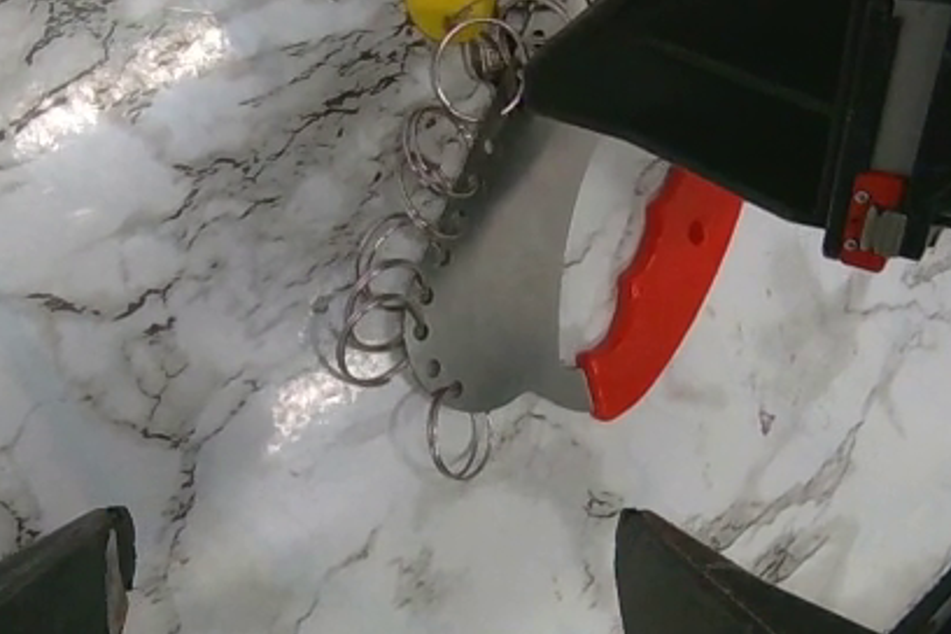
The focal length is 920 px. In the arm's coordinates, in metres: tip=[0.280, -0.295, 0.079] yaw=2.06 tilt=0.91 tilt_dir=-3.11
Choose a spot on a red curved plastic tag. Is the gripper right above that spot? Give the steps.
Red curved plastic tag: at (665, 287)
Where the gripper would land: (242, 480)
Gap right in the picture ≈ 0.121 m
Gap up in the picture ≈ 0.045 m
Picture right, in the arm's axes = (cos(yaw), sin(yaw)) = (cos(2.06), sin(2.06)) = (-0.470, 0.883)
Picture up, in the arm's axes = (-sin(yaw), cos(yaw)) = (-0.883, -0.470)
Move = gap right × picture right + gap up × picture up = 0.121 × (-0.470, 0.883) + 0.045 × (-0.883, -0.470) = (-0.097, 0.086) m
New position = tip + move = (0.280, -0.295) + (-0.097, 0.086) = (0.183, -0.209) m
Length of the move = √((-0.097)² + 0.086²) = 0.130 m
Lined up (within 0.02 m)? 0.130 ≥ 0.02, so no
